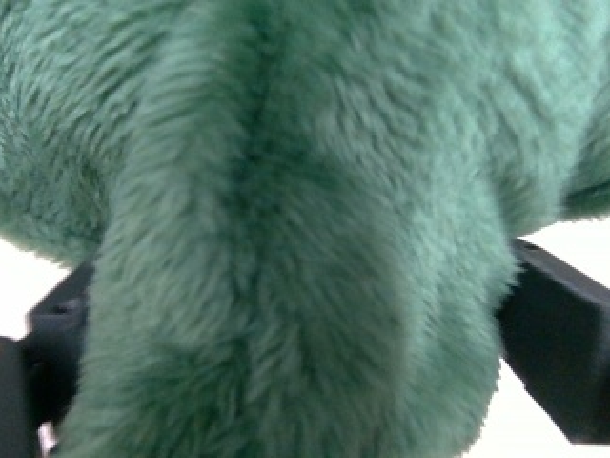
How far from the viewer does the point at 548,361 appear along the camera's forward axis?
3.26 inches

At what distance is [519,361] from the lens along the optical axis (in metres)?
0.088

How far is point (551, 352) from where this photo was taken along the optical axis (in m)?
0.082

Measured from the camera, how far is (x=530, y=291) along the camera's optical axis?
0.086 metres

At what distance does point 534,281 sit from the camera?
0.086 meters

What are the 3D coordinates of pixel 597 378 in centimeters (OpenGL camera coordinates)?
(5.0, -2.6, -7.4)

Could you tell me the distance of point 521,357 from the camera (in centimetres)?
8.8

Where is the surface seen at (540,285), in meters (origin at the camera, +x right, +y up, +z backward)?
(0.046, -0.011, -0.085)

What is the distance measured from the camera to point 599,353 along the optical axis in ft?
0.242

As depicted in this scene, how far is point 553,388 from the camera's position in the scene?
0.082 m

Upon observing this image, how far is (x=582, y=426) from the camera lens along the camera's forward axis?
0.076 meters
